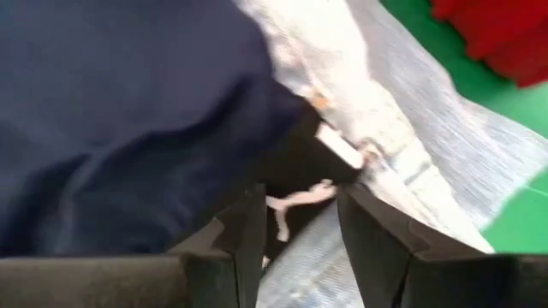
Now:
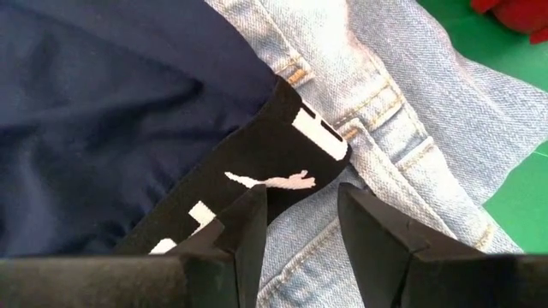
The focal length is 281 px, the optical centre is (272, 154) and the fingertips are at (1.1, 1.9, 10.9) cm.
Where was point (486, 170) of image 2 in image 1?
[485, 200]
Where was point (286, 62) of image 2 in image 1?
[309, 89]
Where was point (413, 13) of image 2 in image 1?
[419, 56]
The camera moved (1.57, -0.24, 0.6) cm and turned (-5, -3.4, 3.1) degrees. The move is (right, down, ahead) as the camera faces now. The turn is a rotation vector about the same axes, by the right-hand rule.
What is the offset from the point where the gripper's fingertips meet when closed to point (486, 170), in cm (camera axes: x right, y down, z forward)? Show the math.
Match in image 1: (485, 200)
Lens distortion: small
With the camera's turn undone = (485, 200) rotated by (5, 3.4, -3.1) degrees = (512, 164)
Shift in x = 512 - 486 = 26 px
Pixels from centre = 512 - 272 = 240 px
Depth = (focal length * move right - pixels from centre * move ahead) / shift = (281 * 1.57 - 240 * 0.6) / 26 = (441.17 - 144) / 26 = 297.17 / 26 = 11.4 cm
Right of the camera = (x - centre x) * depth / focal length = (486 - 272) * 11.4 / 281 = 8.7 cm
Down from the camera = (y - centre y) * depth / focal length = (170 - 154) * 11.4 / 281 = 0.6 cm
From the fingertips = (right, down, depth) - fingertips = (8.7, 0.6, 11.4) - (1.1, 1.9, 10.9) = (7.6, -1.3, 0.5) cm
Would the fingertips close on that exact spot? no
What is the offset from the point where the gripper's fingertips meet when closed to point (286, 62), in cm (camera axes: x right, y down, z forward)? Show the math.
Match in image 1: (309, 89)
Lens distortion: small
With the camera's turn undone = (309, 89) rotated by (5, 3.4, -3.1) degrees = (323, 59)
Shift in x = 323 - 286 = 37 px
Pixels from centre = 323 - 272 = 51 px
Depth = (focal length * move right - pixels from centre * move ahead) / shift = (281 * 1.57 - 51 * 0.6) / 37 = (441.17 - 30.6) / 37 = 410.57 / 37 = 11.1 cm
Right of the camera = (x - centre x) * depth / focal length = (286 - 272) * 11.1 / 281 = 0.6 cm
Down from the camera = (y - centre y) * depth / focal length = (62 - 154) * 11.1 / 281 = -3.6 cm
From the fingertips = (right, down, depth) - fingertips = (0.6, -3.6, 11.1) - (1.1, 1.9, 10.9) = (-0.5, -5.5, 0.2) cm
Would the fingertips close on that exact spot? no
